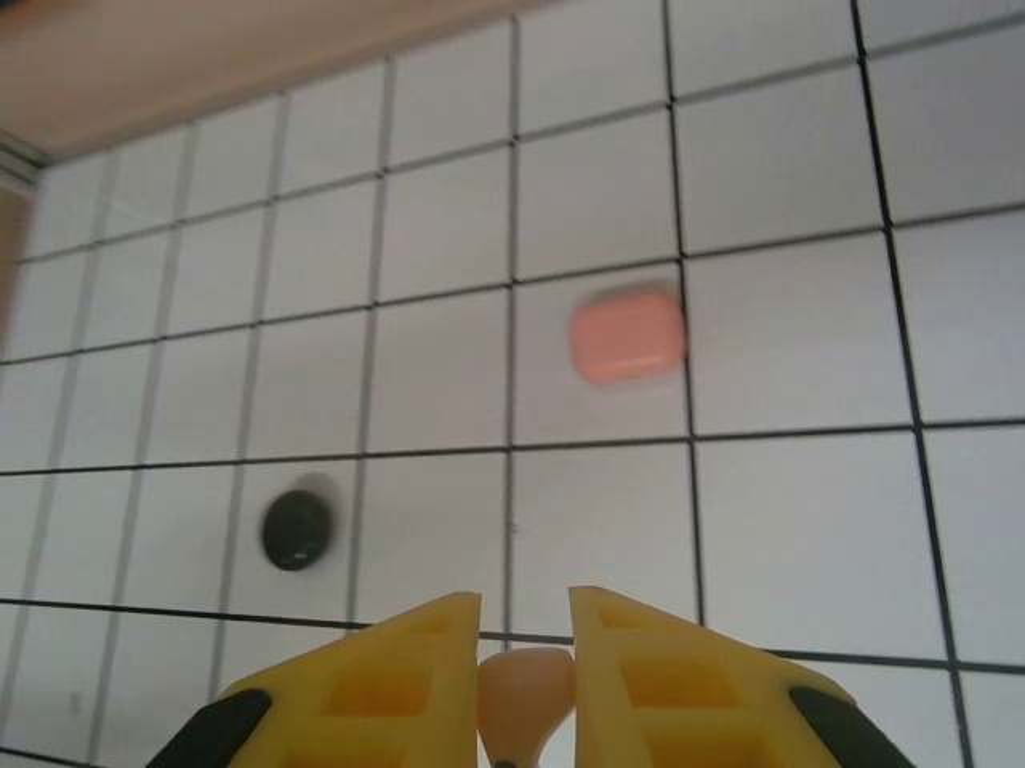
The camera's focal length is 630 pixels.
depth from camera, the held earbud vs the coral-salmon case at (628,335): closer
The vertical direction in the picture that takes the held earbud to the coral-salmon case at (628,335) is up.
